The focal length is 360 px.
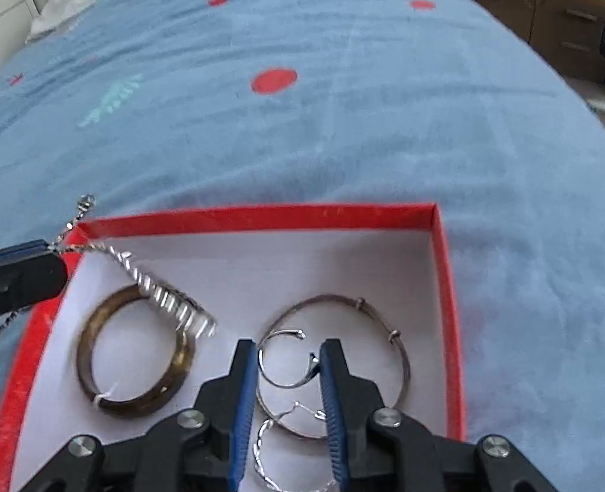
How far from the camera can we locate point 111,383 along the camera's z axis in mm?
162

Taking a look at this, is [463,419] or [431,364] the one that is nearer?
[463,419]

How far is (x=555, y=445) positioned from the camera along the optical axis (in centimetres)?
10.8

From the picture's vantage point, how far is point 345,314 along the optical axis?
16.7 cm

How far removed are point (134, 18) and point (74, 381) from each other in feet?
2.477

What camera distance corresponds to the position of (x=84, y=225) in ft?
0.621

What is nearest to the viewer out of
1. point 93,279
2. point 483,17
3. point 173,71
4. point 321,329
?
point 321,329

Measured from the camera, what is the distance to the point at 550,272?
0.157 metres

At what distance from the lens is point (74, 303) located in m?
0.183

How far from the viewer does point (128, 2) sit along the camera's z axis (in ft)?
2.465

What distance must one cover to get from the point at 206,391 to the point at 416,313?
10.3 cm

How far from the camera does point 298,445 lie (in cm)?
13.5

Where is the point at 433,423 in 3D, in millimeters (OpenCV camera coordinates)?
(54, 71, 128)

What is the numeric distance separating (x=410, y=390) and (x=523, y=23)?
4.977ft

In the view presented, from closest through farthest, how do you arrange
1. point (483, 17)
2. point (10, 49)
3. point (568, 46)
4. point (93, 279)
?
point (93, 279) → point (483, 17) → point (568, 46) → point (10, 49)

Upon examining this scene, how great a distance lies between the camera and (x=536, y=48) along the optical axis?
1.090 meters

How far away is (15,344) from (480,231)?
29.3 cm

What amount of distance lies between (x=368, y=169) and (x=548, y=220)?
115 millimetres

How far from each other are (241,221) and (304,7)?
41.9 cm

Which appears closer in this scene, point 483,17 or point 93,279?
point 93,279

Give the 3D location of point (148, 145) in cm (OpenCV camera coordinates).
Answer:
(-13.0, -8.6, 27.9)

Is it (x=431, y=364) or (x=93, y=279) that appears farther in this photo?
(x=93, y=279)

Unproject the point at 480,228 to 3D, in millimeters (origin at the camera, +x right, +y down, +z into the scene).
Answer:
(96, -10, 178)
